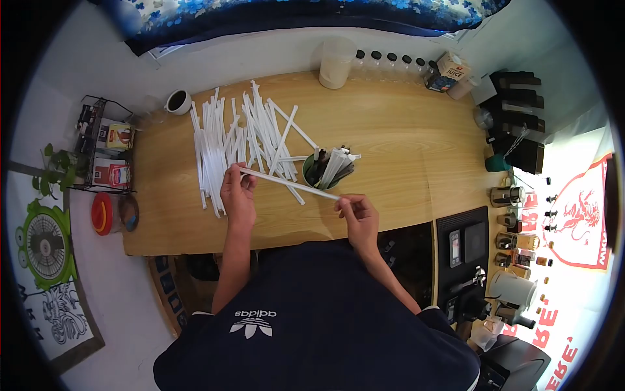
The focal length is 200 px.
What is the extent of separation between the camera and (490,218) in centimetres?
57.9

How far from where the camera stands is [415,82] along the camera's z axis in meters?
0.583

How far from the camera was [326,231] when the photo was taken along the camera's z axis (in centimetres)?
55.6

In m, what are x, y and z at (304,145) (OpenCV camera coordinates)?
(-0.027, -0.162, 0.549)

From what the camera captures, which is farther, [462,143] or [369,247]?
[462,143]

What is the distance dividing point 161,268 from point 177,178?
465 millimetres

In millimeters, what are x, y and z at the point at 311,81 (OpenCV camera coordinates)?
(-10, -399, 565)

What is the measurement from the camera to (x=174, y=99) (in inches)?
18.54

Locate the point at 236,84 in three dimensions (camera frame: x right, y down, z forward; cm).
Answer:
(-26.0, -39.6, 54.5)

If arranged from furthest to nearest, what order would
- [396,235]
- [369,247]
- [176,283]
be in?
1. [396,235]
2. [176,283]
3. [369,247]

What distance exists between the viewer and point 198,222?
53.2 cm

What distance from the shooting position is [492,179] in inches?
23.00

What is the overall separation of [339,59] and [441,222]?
586mm

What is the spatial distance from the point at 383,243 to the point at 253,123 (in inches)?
45.70

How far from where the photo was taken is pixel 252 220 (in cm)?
40.6

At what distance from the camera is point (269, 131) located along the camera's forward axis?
1.781 feet

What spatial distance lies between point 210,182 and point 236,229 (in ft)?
0.768

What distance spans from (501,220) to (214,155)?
1134 mm

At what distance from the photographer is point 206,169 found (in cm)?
52.2

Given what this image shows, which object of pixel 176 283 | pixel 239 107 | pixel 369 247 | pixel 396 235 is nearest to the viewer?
pixel 369 247

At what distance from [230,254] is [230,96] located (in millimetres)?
496

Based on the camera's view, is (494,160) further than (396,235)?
No
